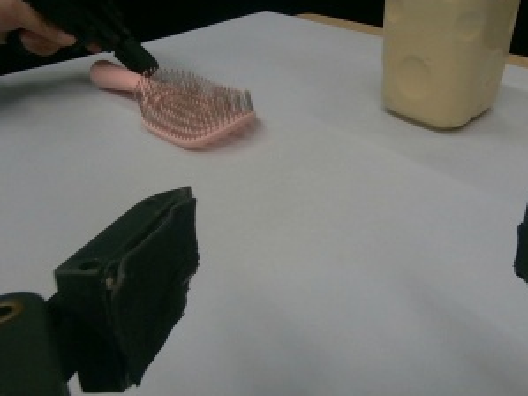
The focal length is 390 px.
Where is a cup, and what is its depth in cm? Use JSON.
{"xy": [451, 13], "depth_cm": 25.7}
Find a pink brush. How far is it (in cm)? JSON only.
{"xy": [195, 110], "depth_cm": 32.1}
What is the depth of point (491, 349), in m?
0.163
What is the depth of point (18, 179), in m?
0.289
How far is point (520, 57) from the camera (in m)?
0.484
